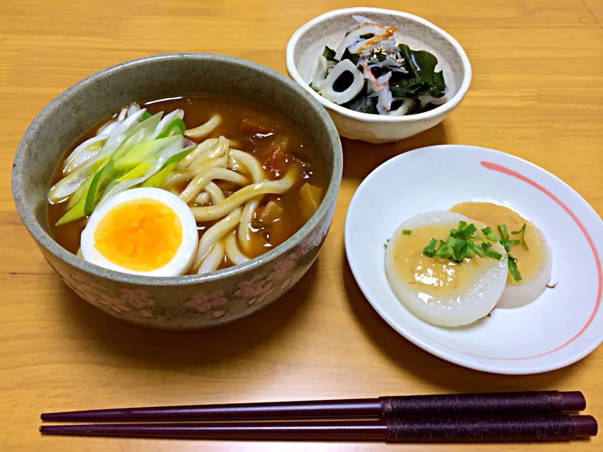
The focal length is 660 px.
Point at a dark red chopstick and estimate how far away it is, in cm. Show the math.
Position in the image: (360, 429)
Endpoints: (39, 429), (593, 429)
Size in the image = 593 - 39 = 554 px
Real size ~ 22.8 cm
Depth = focal length * real size / size in the image = 660 * 22.8 / 554 = 27.2 cm
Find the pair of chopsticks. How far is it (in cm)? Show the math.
Position in the image: (352, 421)
Endpoints: (39, 429), (593, 417)
Size in the image = sqrt((593 - 39)**2 + (429 - 417)**2) = 554 px
Real size ~ 22.9 cm
Depth = focal length * real size / size in the image = 660 * 22.9 / 554 = 27.3 cm
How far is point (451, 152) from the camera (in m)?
0.379
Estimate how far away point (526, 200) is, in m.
0.369
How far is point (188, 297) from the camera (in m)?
0.247
